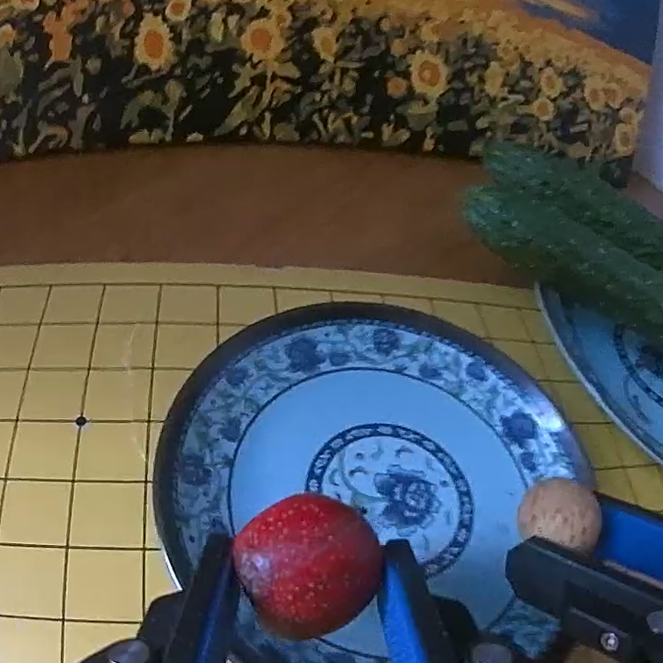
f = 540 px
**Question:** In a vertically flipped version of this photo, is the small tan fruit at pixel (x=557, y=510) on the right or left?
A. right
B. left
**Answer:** A.

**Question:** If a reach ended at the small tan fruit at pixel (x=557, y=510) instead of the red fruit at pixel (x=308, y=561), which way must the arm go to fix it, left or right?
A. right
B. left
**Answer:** B.

